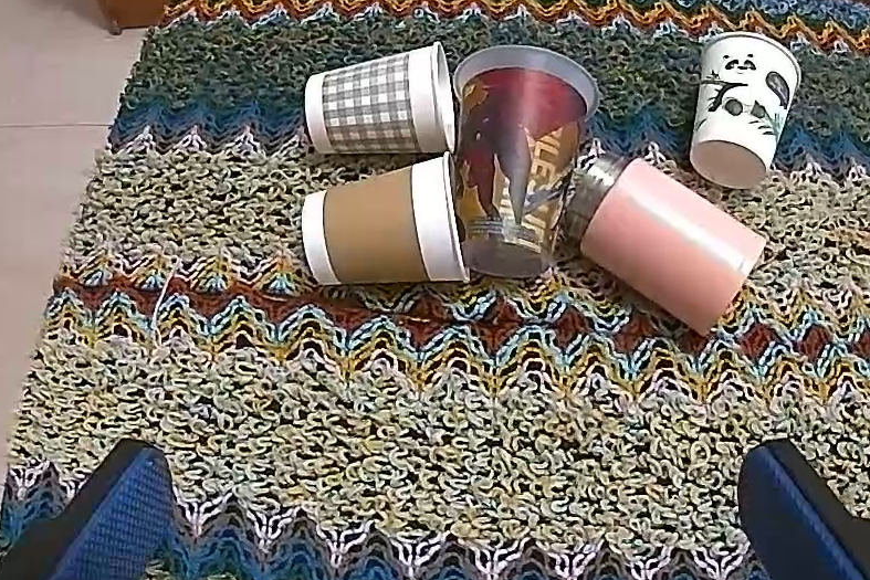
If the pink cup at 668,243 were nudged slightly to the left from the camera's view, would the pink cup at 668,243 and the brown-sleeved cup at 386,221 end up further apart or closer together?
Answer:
closer together
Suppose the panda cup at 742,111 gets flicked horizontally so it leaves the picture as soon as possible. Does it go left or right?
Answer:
right
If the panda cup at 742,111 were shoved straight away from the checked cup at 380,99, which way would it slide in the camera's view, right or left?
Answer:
right
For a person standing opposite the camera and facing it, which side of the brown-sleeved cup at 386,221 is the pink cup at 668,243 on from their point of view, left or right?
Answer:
left
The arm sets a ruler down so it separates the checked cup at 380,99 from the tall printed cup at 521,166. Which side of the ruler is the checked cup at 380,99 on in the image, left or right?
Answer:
left
